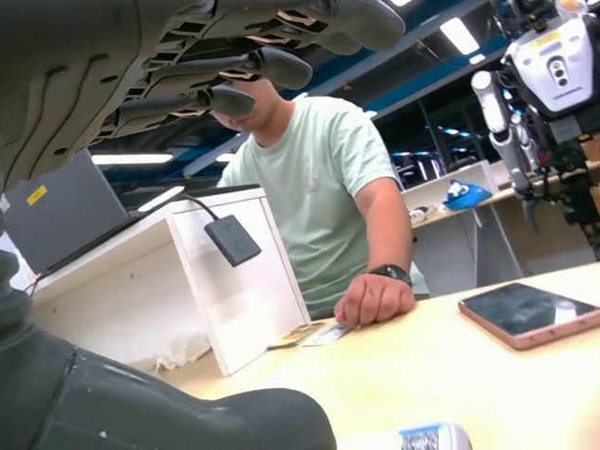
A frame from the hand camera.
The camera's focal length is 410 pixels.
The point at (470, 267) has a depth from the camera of 2.95 meters.
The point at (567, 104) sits 1.72 meters from the camera.
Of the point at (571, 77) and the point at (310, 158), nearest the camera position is the point at (310, 158).
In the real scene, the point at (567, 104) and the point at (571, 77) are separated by 0.12 meters, point to point.
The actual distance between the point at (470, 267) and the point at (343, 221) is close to 2.37 meters.
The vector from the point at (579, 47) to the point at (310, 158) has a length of 1.56 meters.
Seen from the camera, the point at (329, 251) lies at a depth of 0.90 meters.
